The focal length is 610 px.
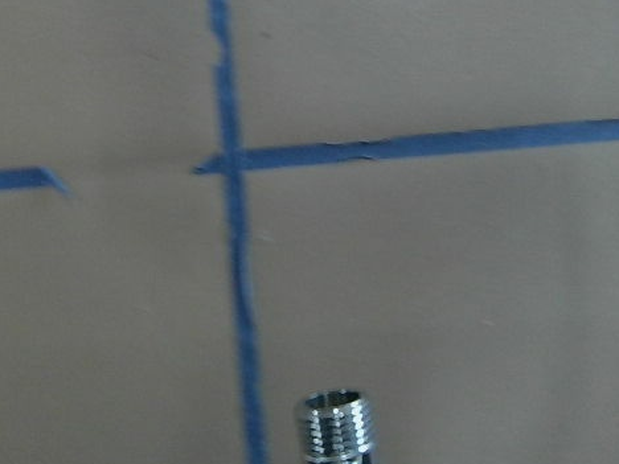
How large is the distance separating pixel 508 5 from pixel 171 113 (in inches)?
6.41

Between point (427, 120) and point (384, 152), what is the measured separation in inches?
0.96

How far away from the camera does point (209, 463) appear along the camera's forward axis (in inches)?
11.27

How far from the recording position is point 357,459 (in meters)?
0.16

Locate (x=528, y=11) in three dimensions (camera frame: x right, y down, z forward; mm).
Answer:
(99, -100, 273)

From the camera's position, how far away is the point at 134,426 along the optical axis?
0.947ft

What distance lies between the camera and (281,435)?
284mm

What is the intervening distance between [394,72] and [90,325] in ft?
0.61

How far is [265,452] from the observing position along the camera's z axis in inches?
11.20

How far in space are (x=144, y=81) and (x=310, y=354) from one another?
15.0 cm

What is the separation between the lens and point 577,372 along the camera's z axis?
10.78 inches

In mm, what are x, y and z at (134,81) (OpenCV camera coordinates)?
(-83, -72, 286)

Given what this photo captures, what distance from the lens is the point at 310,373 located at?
0.28 meters

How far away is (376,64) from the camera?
278 millimetres

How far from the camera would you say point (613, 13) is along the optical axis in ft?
0.89

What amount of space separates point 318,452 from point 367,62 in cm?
17.9

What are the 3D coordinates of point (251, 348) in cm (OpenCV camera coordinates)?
(-2.6, 5.3, 28.4)

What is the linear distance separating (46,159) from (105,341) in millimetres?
92
